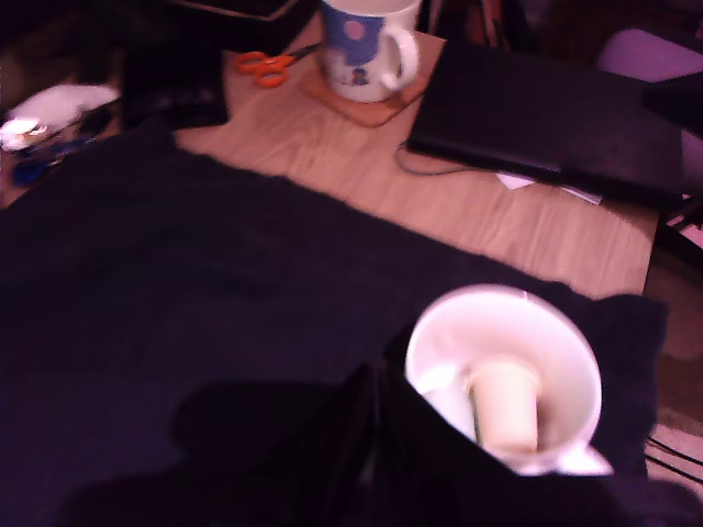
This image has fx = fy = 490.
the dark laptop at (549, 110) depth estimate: 40.7 centimeters.
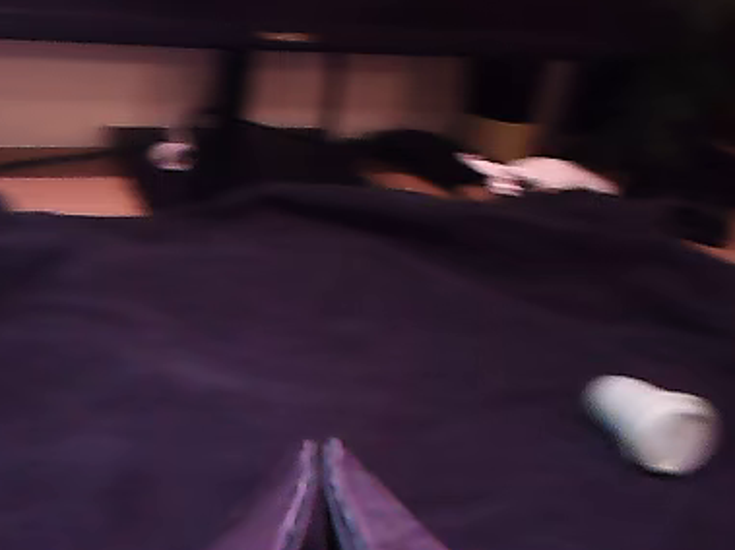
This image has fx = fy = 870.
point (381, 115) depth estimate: 76.2 centimeters.
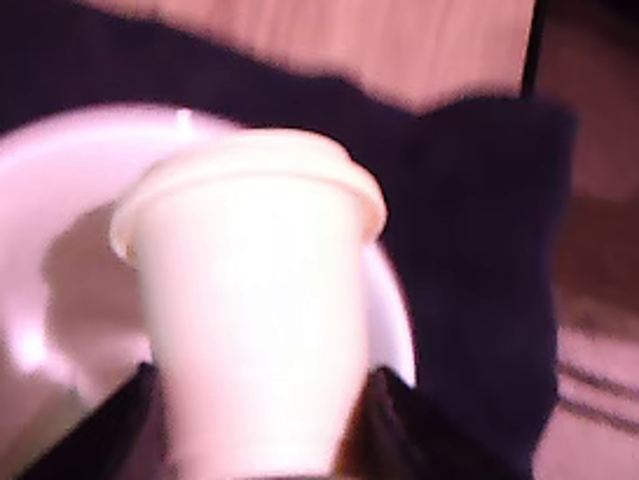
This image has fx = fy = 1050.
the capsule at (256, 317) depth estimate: 11.8 centimeters.
